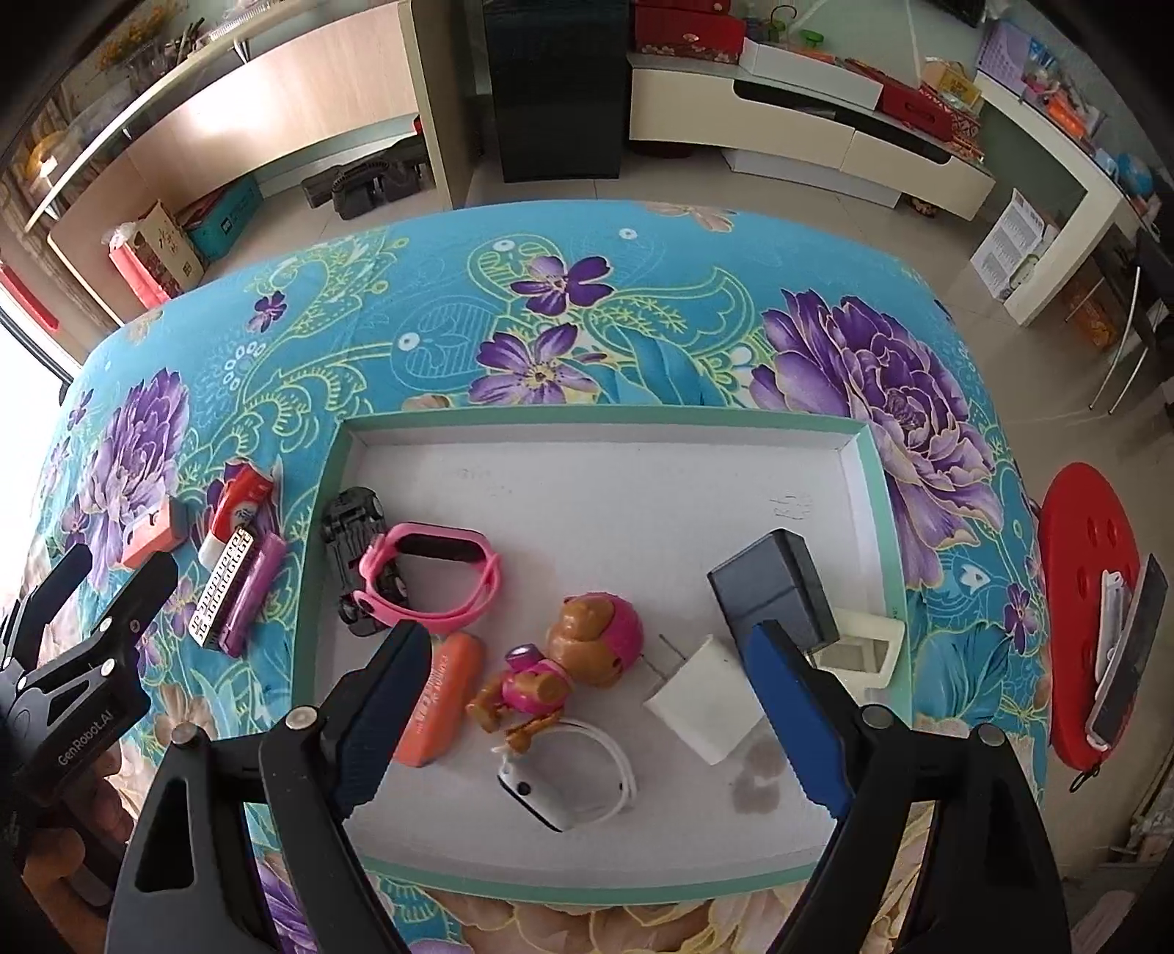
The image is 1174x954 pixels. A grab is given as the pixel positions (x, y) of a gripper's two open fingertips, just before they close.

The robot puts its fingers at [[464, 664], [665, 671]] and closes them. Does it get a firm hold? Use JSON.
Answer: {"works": false, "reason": "blocked"}

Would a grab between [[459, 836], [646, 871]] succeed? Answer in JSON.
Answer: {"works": false, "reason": "misses"}

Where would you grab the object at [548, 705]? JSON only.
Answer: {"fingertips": [[451, 696], [649, 720]]}

